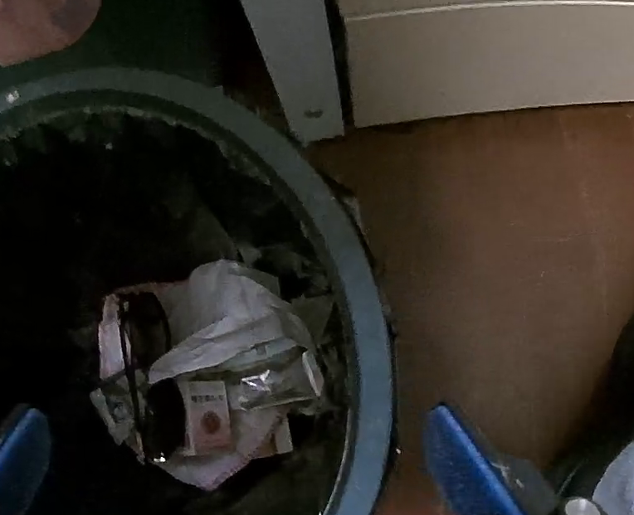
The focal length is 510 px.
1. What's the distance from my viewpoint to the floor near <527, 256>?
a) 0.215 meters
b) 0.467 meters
b
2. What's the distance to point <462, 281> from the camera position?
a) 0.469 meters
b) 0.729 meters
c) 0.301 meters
a
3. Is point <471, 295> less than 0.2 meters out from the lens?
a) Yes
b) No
b
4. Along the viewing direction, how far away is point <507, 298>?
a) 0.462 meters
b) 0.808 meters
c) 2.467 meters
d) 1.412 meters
a
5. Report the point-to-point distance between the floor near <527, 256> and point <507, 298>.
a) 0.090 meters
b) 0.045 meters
b
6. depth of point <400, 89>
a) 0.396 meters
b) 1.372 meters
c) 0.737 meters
a
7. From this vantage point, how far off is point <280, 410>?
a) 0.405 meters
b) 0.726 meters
a
